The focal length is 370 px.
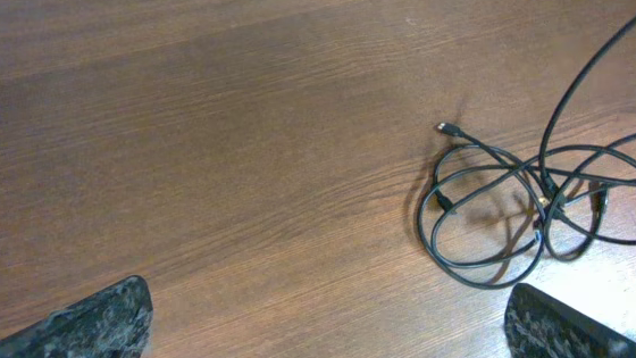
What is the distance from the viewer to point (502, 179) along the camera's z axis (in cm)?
44.9

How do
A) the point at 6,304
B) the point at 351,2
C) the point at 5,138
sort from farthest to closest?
the point at 351,2
the point at 5,138
the point at 6,304

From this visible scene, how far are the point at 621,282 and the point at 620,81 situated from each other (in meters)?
0.288

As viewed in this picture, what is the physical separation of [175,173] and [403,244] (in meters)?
0.276

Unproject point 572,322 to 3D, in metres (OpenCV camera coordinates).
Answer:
(0.051, 0.029, 0.072)

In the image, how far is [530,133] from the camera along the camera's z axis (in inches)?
18.81

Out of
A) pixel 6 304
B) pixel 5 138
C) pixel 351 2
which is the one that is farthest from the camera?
pixel 351 2

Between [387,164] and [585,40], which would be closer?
[387,164]

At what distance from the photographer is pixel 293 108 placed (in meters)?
0.458

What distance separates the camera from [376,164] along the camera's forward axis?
0.451 meters

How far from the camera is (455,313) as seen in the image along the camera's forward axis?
41.9 centimetres

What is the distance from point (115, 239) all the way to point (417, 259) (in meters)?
0.336

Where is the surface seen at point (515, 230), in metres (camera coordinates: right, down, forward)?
(0.246, 0.064, 0.447)

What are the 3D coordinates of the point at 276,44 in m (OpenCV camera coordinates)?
(-0.053, -0.173, 0.475)

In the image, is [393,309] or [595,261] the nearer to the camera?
[393,309]

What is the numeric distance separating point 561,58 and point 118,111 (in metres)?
0.598

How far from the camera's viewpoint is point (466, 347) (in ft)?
1.352

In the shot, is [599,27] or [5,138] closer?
[5,138]

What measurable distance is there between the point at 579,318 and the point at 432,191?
15.02 inches

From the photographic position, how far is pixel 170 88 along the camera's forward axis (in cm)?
45.0

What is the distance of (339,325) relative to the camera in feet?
1.334

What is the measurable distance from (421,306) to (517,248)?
142mm

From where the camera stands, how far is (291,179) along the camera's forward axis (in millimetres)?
438
